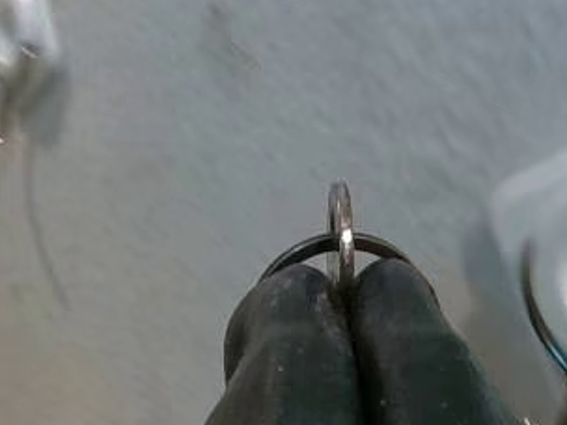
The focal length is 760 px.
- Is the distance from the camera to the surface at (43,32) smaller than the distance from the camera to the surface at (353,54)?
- no
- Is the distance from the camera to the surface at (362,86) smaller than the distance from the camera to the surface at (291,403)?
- no
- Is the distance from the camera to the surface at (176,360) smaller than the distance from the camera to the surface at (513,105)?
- no
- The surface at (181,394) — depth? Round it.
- around 21 cm
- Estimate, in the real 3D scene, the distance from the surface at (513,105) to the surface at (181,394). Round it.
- around 13 cm
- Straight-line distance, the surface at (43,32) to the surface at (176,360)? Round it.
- around 12 cm
